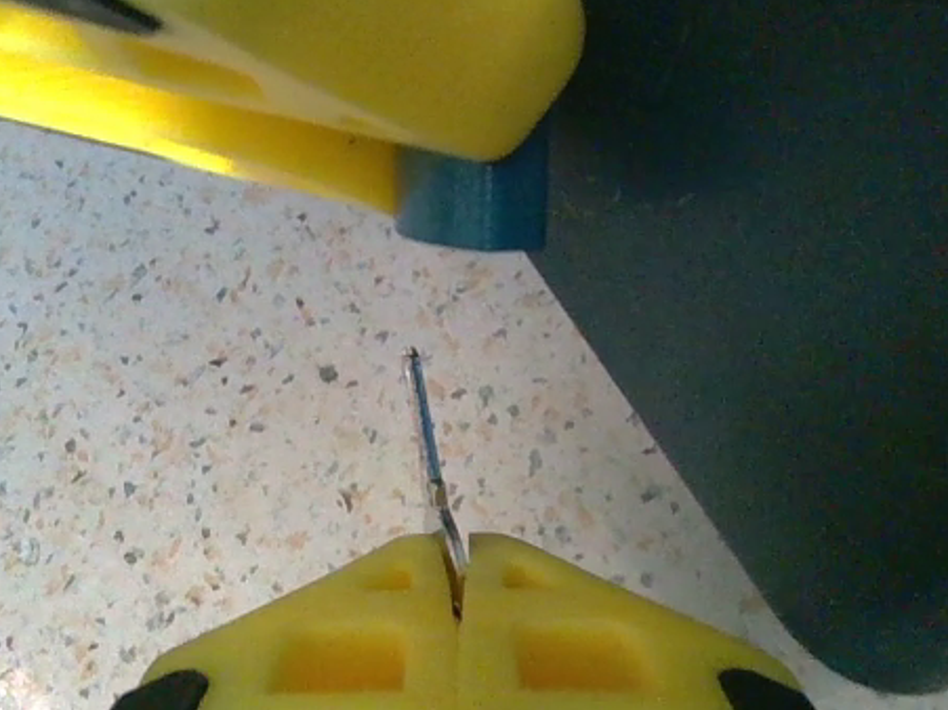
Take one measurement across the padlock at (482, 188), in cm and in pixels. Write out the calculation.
Physical span ~ 1.6 cm
Edge pixels: (402, 188), (547, 188)
Span in pixels = 547 - 402 = 145 px
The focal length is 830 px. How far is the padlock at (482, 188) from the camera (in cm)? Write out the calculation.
Depth = focal length * physical span / span in pixels = 830 * 1.6 / 145 = 9.2 cm
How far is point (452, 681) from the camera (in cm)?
6.3
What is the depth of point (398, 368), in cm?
15.3
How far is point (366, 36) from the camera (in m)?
0.062
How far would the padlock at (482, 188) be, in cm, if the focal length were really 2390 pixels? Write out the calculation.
Depth = focal length * physical span / span in pixels = 2390 * 1.6 / 145 = 26.4 cm
